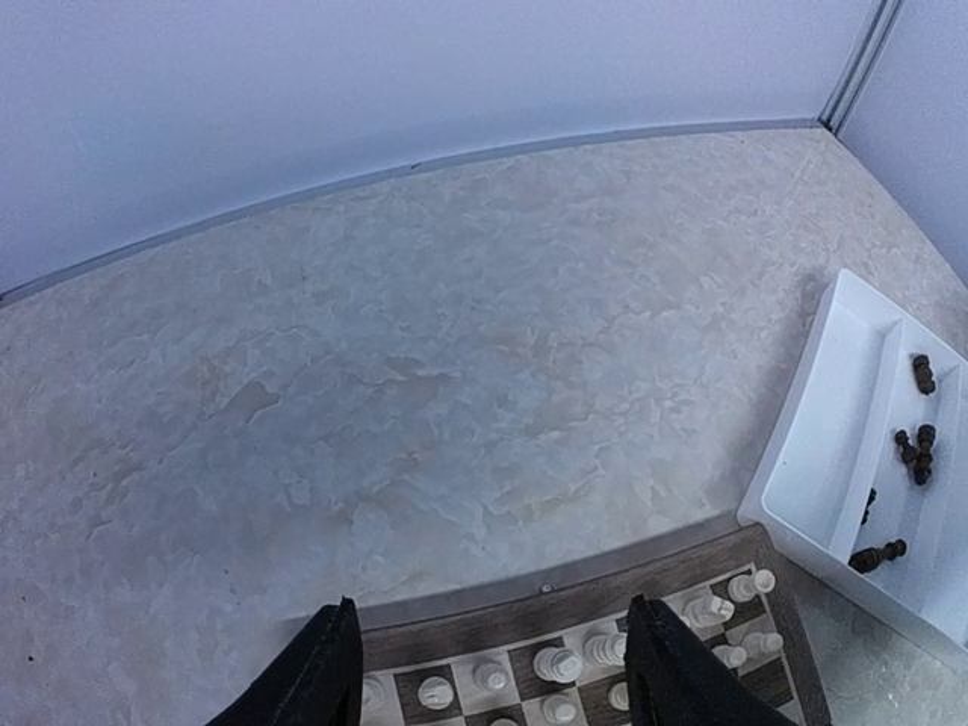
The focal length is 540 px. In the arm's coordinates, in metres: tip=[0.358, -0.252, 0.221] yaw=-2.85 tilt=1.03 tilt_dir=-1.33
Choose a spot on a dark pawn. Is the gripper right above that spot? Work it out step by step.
Dark pawn: pixel (865, 560)
Going straight down, the gripper lands at: (465, 656)
Offset right in the image: about 0.277 m
Offset up in the image: about 0.030 m
Image right, in the arm's axes = (cos(yaw), sin(yaw)) = (cos(-2.85), sin(-2.85)) = (-0.958, -0.287)
Image up, in the arm's axes = (-sin(yaw), cos(yaw)) = (0.287, -0.958)
Move = offset right * image right + offset up * image up = 0.277 * (-0.958, -0.287) + 0.030 * (0.287, -0.958) = (-0.257, -0.108) m
Target = tip + move = (0.358, -0.252) + (-0.257, -0.108) = (0.101, -0.360) m
Distance to move = sqrt((-0.257)^2 + (-0.108)^2) = 0.279 m
Lined up (within 0.02 m)? 0.279 >= 0.02, so no
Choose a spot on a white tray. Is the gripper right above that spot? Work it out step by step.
White tray: pixel (832, 449)
Going straight down, the gripper lands at: (465, 656)
Offset right in the image: about 0.281 m
Offset up in the image: about 0.121 m
Image right, in the arm's axes = (cos(yaw), sin(yaw)) = (cos(-2.85), sin(-2.85)) = (-0.958, -0.287)
Image up, in the arm's axes = (-sin(yaw), cos(yaw)) = (0.287, -0.958)
Move = offset right * image right + offset up * image up = 0.281 * (-0.958, -0.287) + 0.121 * (0.287, -0.958) = (-0.234, -0.197) m
Target = tip + move = (0.358, -0.252) + (-0.234, -0.197) = (0.124, -0.449) m
Distance to move = sqrt((-0.234)^2 + (-0.197)^2) = 0.306 m
Lined up (within 0.02 m)? 0.306 >= 0.02, so no
